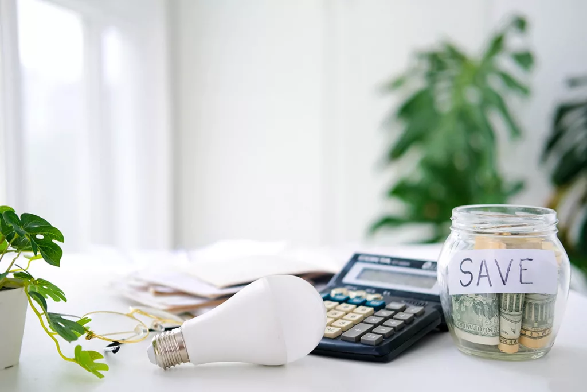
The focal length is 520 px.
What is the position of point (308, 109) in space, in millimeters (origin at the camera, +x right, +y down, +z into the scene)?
(65, -383, 2287)

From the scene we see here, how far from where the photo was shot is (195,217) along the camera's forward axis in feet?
7.82

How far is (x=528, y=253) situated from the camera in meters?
0.47

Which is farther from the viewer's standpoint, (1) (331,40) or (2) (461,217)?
(1) (331,40)

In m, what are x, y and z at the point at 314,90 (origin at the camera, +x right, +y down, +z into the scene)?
(0.09, -0.46, 2.28)

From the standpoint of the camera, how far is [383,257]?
0.68 meters

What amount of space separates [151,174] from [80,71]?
55 centimetres

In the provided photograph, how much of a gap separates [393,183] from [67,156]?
4.21 feet

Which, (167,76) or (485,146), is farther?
(167,76)

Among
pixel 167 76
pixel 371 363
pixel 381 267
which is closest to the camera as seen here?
pixel 371 363

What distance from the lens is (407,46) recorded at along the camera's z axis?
2234 millimetres

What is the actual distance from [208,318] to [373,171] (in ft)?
6.27

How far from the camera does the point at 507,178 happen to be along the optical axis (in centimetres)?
214

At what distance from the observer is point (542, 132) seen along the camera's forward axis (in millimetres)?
2111

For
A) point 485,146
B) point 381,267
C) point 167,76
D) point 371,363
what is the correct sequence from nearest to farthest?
point 371,363
point 381,267
point 485,146
point 167,76

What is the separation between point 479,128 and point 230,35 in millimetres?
1160

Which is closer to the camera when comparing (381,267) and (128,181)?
(381,267)

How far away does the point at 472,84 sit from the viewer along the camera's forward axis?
1882 mm

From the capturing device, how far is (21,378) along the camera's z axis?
0.43 metres

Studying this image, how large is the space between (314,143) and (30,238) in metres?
1.91

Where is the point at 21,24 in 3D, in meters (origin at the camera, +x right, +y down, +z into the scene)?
(-0.67, -0.42, 1.27)

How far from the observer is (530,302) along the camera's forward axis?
1.52 feet

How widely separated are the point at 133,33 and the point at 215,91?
0.50m
